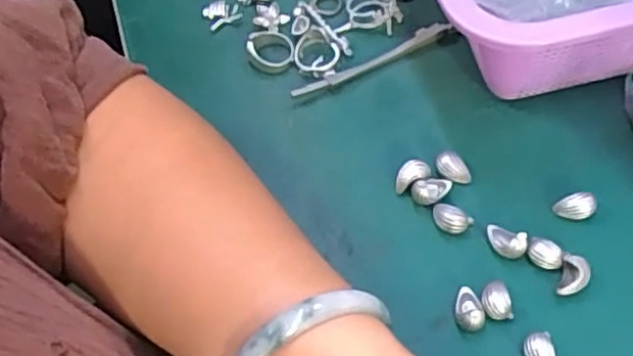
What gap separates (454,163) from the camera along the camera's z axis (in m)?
0.339

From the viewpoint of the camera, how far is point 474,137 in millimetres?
358

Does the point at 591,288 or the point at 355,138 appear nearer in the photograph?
the point at 591,288

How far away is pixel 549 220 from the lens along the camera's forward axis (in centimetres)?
32.7

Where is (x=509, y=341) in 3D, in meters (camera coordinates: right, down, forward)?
(0.086, 0.072, 0.296)

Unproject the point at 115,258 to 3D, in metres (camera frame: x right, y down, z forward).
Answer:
(-0.080, 0.032, 0.277)

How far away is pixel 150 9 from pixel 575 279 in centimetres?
29.6

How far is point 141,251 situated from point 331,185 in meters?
0.112

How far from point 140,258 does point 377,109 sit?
162 mm

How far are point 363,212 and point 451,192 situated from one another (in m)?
0.045

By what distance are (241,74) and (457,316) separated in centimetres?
18.8

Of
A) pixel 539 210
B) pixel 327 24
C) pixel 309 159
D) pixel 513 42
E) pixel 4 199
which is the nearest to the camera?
pixel 4 199

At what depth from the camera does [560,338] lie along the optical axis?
0.969 ft

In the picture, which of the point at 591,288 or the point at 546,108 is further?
the point at 546,108

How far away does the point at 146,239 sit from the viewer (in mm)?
273

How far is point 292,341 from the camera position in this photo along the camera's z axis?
0.234 metres

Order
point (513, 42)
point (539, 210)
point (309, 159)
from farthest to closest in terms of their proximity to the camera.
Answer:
point (309, 159) → point (539, 210) → point (513, 42)

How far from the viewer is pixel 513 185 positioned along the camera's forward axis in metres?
0.336

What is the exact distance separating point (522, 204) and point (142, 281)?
0.182 meters

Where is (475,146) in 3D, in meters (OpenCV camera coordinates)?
(0.083, -0.016, 0.354)

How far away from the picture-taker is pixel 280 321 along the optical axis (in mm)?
236

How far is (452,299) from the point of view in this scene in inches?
12.09

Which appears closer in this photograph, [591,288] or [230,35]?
[591,288]
